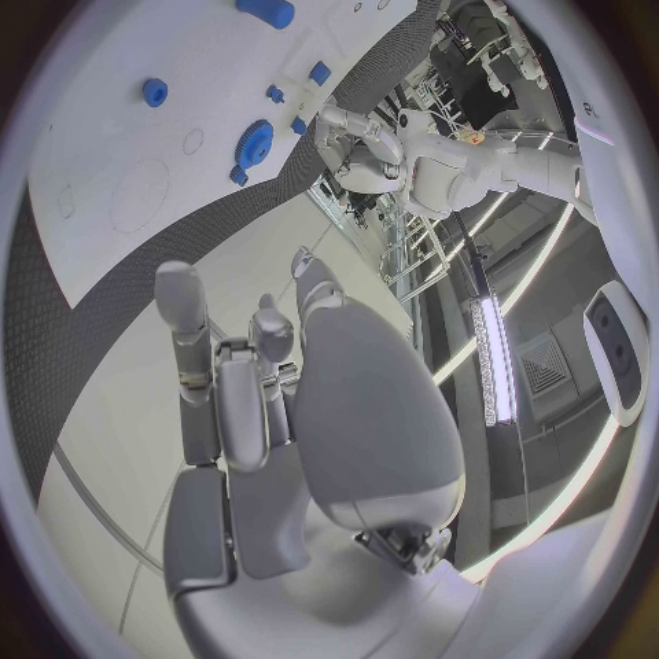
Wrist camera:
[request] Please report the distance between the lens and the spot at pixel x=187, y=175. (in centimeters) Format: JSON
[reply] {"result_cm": 14.3}
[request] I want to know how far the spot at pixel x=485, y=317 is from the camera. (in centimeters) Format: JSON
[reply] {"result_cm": 54.9}
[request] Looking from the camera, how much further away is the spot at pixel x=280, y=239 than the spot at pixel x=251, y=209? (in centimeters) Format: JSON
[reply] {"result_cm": 76.2}
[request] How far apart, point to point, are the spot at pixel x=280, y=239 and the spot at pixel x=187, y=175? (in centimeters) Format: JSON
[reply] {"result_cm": 109.3}
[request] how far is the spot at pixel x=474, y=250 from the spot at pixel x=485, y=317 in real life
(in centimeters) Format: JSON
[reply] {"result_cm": 23.7}
